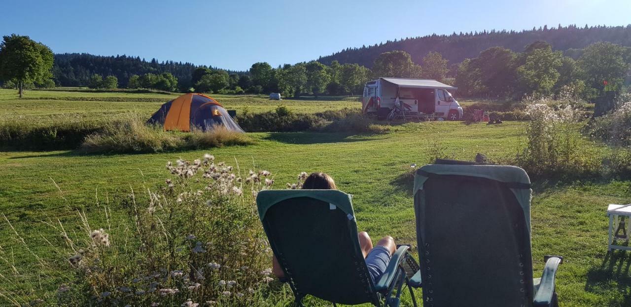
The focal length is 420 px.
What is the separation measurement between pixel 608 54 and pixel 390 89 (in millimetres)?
27741

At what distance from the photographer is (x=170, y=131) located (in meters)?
15.5

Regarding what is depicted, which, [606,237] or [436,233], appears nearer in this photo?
[436,233]

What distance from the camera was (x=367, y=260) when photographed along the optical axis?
3078mm

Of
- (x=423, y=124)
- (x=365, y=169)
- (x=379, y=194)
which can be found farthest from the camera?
(x=423, y=124)

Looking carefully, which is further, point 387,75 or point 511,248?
point 387,75

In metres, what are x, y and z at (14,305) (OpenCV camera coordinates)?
(-2.56, 1.29, 3.58)

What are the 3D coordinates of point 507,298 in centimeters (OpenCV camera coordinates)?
(100, 76, 219)

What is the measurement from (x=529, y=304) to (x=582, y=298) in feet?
5.40

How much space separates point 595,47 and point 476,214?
154ft

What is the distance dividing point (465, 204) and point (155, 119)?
16459 mm

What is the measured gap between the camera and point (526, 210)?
78.3 inches

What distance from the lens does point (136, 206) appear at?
3393mm

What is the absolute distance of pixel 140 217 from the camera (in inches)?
125

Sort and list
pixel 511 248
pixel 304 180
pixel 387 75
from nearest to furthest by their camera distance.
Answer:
pixel 511 248
pixel 304 180
pixel 387 75

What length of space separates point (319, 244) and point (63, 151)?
15.3 metres

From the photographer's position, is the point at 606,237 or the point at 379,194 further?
the point at 379,194

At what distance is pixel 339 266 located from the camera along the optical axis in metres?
2.59

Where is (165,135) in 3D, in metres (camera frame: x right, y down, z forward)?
(-5.02, -0.60, 14.05)

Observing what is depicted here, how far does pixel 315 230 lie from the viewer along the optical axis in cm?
252

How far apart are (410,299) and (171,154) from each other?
10598 mm

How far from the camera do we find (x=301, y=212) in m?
2.51

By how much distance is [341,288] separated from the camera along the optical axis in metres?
2.68
